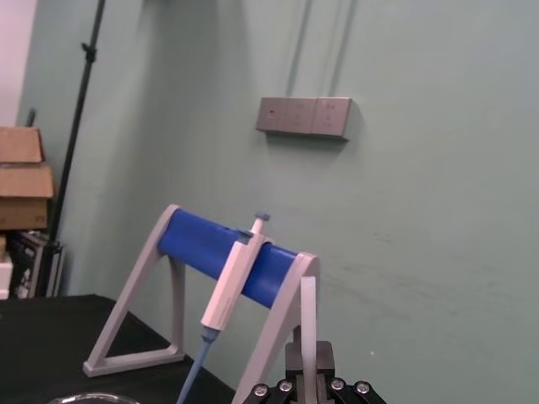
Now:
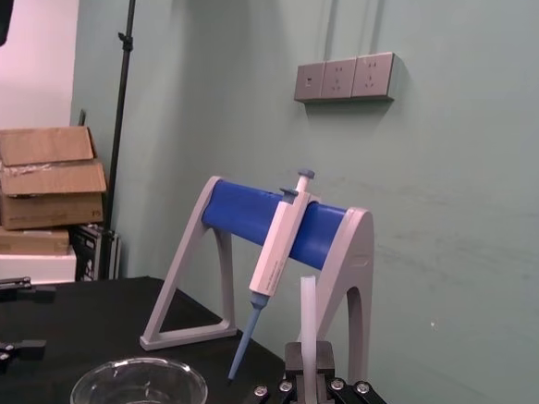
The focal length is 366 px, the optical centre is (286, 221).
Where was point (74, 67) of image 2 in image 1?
[27, 63]
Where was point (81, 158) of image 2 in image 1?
[28, 161]
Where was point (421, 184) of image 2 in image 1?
[368, 221]
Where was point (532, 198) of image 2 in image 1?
[463, 243]
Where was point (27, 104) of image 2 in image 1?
out of view
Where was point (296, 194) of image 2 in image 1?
[251, 236]
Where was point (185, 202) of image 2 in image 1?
[138, 216]
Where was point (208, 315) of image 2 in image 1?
[156, 339]
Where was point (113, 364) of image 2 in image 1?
[60, 401]
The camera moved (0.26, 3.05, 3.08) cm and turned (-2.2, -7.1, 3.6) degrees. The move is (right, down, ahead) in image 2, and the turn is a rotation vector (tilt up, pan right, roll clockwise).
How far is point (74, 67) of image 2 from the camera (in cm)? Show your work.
Same point in image 1: (27, 63)
Lens distortion: small
Without the rotation = (27, 63) rotated by (2.2, 7.1, -3.6) degrees = (78, 73)
Shift in y = 73 − 67 = 6 px, too small to triangulate
Depth by eye ≈ 239.5 cm
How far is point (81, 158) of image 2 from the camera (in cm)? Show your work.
Same point in image 1: (28, 161)
Lens distortion: small
Without the rotation = (28, 161) rotated by (2.2, 7.1, -3.6) degrees = (86, 165)
Shift in y = 165 − 158 = 7 px, too small to triangulate
Depth by eye ≈ 173.2 cm
